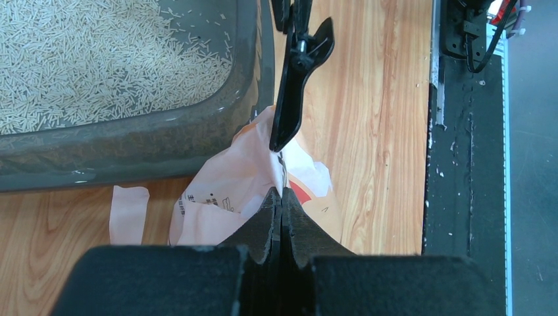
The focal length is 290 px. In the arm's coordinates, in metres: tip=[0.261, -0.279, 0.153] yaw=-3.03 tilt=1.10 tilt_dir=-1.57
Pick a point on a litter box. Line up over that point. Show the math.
Litter box: pixel (131, 145)
Going straight down, the gripper lands at: (252, 205)
Gap right in the picture: about -0.089 m
Gap up in the picture: about 0.033 m
Picture right, in the arm's axes = (cos(yaw), sin(yaw)) = (cos(-3.03), sin(-3.03)) = (-0.994, -0.111)
Picture up, in the arm's axes = (-sin(yaw), cos(yaw)) = (0.111, -0.994)
Move = gap right * picture right + gap up * picture up = -0.089 * (-0.994, -0.111) + 0.033 * (0.111, -0.994) = (0.092, -0.023) m
Goal = tip + move = (0.261, -0.279) + (0.092, -0.023) = (0.353, -0.302) m
Distance to move = sqrt(0.092^2 + (-0.023)^2) = 0.095 m
Lined up before moving (within 0.02 m)? 0.095 >= 0.02, so no
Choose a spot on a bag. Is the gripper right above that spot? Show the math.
Bag: pixel (230, 178)
Going straight down, the gripper lands at: (252, 205)
Gap right in the picture: about -0.026 m
Gap up in the picture: about 0.013 m
Picture right, in the arm's axes = (cos(yaw), sin(yaw)) = (cos(-3.03), sin(-3.03)) = (-0.994, -0.111)
Picture up, in the arm's axes = (-sin(yaw), cos(yaw)) = (0.111, -0.994)
Move = gap right * picture right + gap up * picture up = -0.026 * (-0.994, -0.111) + 0.013 * (0.111, -0.994) = (0.027, -0.010) m
Goal = tip + move = (0.261, -0.279) + (0.027, -0.010) = (0.288, -0.289) m
Distance to move = sqrt(0.027^2 + (-0.010)^2) = 0.029 m
Lined up (within 0.02 m)? 0.029 >= 0.02, so no
